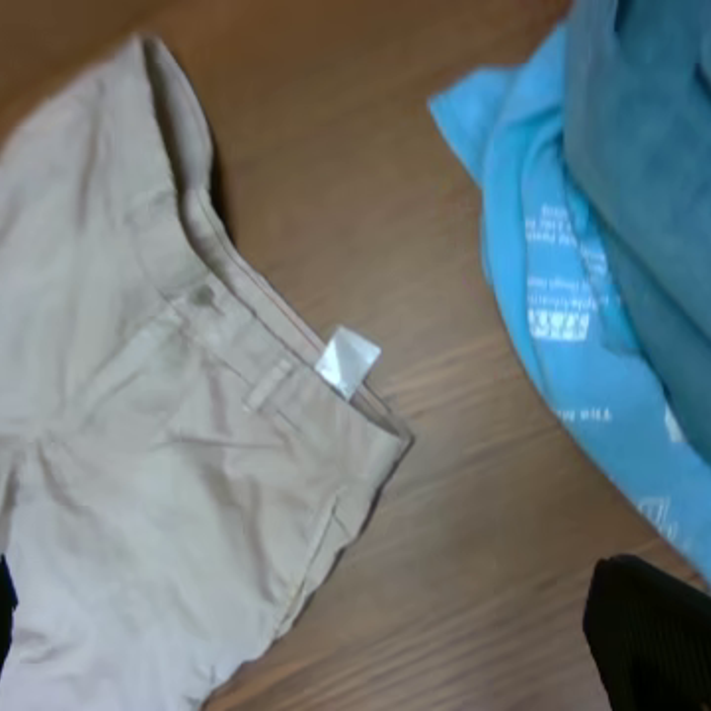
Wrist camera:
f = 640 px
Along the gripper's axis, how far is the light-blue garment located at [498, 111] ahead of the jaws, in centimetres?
42.0 centimetres.
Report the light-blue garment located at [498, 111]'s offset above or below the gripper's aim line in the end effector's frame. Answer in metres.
Up 0.038 metres.
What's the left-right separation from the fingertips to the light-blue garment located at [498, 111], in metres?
Right 0.141 metres.
